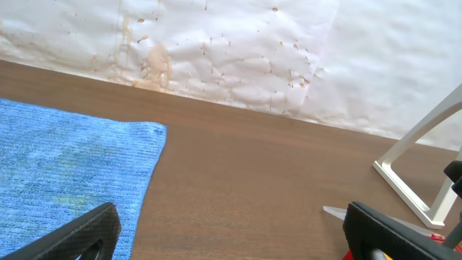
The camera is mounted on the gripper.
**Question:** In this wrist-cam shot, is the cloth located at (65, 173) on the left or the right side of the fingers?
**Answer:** left

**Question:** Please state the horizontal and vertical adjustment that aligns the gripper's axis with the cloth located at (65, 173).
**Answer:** Left 22.6 cm; down 11.5 cm

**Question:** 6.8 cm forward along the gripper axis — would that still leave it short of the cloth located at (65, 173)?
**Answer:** Yes

